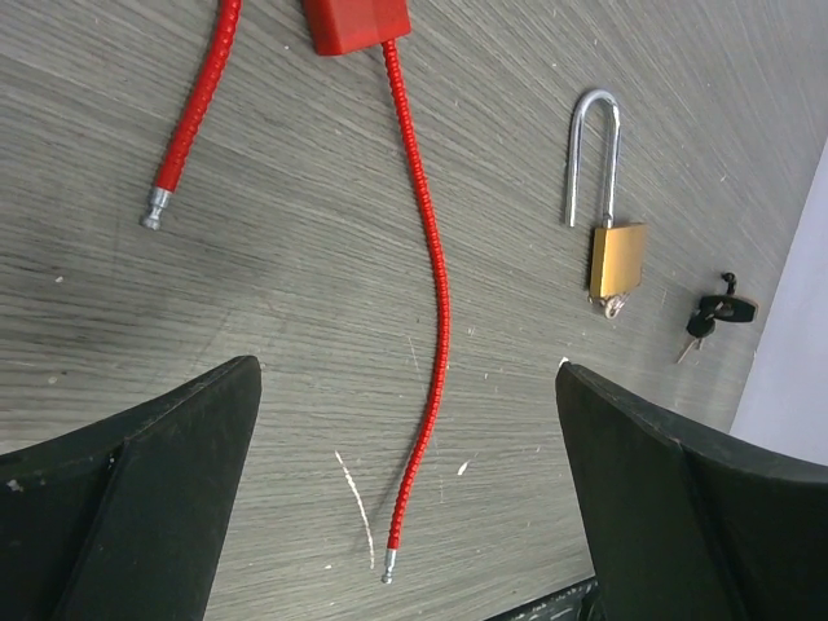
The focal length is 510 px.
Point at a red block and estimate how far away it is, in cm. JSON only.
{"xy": [346, 26], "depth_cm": 16.5}
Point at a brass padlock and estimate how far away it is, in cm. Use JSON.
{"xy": [616, 245], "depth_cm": 32.7}
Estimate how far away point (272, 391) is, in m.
0.20
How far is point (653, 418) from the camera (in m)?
0.10
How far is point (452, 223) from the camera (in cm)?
24.3
